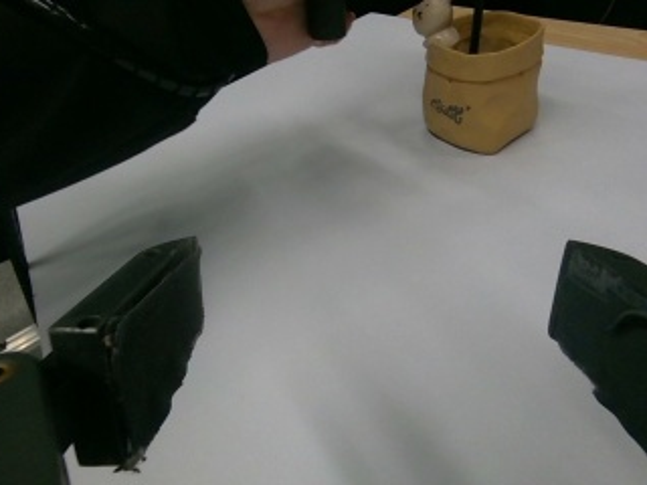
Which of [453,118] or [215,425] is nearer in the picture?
[215,425]

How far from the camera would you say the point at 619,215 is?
0.251 metres

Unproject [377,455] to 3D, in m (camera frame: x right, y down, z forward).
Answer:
(0.024, 0.094, 0.192)

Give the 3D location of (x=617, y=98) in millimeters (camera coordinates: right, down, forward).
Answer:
(227, -112, 331)

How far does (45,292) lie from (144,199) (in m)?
0.112

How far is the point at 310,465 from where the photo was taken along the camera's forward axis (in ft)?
0.644

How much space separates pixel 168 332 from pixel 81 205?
0.407 metres

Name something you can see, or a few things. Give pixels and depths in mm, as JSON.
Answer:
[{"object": "tan pot", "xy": [484, 81], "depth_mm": 285}]

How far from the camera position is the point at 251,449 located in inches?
8.22

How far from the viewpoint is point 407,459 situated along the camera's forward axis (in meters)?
0.188

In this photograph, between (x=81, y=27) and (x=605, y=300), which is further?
(x=81, y=27)

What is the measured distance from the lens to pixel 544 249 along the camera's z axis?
24.8 centimetres

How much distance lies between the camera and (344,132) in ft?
1.303

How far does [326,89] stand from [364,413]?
1.180ft

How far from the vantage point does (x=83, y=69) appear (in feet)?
0.749

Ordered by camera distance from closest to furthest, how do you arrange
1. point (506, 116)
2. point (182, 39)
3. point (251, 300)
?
point (182, 39), point (251, 300), point (506, 116)

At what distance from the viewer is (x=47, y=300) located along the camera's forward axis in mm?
332

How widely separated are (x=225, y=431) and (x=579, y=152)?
11.23 inches
